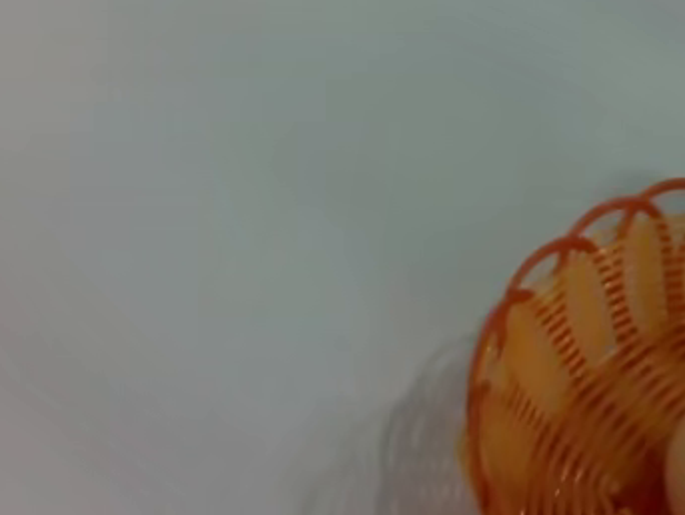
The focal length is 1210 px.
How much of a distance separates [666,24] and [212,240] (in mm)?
233

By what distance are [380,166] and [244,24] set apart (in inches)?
3.91

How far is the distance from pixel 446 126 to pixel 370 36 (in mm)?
62

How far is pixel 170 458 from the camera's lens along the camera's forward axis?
379 millimetres

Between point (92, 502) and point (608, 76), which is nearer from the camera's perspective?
point (92, 502)

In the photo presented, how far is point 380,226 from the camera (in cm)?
44.9

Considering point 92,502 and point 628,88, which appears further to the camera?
point 628,88

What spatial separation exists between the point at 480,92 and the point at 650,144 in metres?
0.073

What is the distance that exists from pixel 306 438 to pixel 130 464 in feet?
0.176

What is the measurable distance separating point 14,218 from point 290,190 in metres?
0.097

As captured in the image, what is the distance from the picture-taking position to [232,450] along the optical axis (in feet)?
1.255

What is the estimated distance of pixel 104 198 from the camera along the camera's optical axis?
1.472 feet

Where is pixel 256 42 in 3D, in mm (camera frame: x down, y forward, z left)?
(-90, 513, 36)

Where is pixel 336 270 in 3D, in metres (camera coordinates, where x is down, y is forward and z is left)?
(0.005, 0.435, 0.002)

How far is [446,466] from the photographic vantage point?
0.385m

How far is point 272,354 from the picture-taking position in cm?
40.8

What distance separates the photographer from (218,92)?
49.1cm

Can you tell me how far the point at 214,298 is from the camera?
0.423 meters

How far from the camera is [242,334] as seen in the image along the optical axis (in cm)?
41.3

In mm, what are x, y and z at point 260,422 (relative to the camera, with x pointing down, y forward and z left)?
(52, 390, 26)
